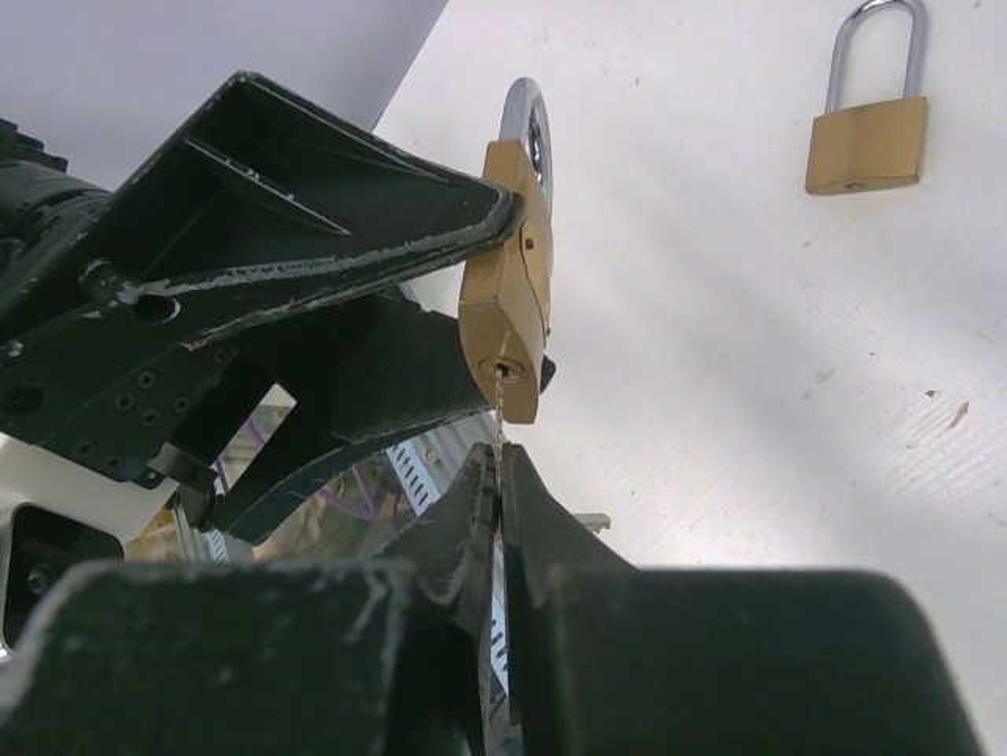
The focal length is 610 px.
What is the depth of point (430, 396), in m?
0.20
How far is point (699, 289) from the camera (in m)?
0.41
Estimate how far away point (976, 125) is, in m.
0.32
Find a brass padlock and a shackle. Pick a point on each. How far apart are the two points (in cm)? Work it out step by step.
Brass padlock: at (866, 145), depth: about 33.9 cm
Shackle: at (914, 63), depth: about 34.0 cm
Gap across the image: about 5.4 cm
Depth gap = 34.0 - 33.9 = 0.1 cm
Total distance = sqrt(gap across the image^2 + depth gap^2) = sqrt(5.4^2 + 0.1^2) = 5.4 cm
